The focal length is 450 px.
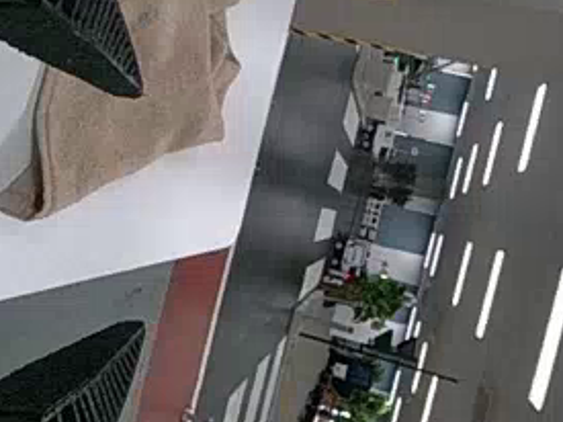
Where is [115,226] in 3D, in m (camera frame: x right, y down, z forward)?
(-0.155, 0.014, 0.432)

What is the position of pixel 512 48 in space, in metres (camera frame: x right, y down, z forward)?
(1.320, -0.930, 2.411)

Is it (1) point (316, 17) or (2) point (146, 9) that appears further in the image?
(1) point (316, 17)

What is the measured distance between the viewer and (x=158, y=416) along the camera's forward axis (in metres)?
2.88

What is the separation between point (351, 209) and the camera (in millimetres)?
10176

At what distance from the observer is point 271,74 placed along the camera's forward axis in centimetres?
72.3

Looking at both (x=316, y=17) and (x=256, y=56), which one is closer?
(x=256, y=56)

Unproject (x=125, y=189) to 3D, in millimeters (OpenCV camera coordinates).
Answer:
(-146, -20, 433)

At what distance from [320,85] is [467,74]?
939.1cm

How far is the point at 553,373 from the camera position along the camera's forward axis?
11.701 feet

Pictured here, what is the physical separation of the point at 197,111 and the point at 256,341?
4.71 metres

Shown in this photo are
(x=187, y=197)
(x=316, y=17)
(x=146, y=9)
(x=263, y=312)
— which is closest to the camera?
(x=146, y=9)

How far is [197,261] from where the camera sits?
2.85 metres

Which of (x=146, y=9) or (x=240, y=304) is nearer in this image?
(x=146, y=9)

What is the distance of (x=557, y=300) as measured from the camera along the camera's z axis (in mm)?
3753

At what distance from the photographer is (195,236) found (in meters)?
0.60

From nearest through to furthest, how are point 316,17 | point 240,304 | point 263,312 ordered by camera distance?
1. point 316,17
2. point 240,304
3. point 263,312

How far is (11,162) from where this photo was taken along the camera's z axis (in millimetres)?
300

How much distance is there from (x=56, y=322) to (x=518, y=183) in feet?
20.46

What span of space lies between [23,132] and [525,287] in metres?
5.45

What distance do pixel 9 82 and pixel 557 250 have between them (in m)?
4.84

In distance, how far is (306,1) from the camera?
2587 millimetres

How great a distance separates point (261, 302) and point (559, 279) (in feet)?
9.56
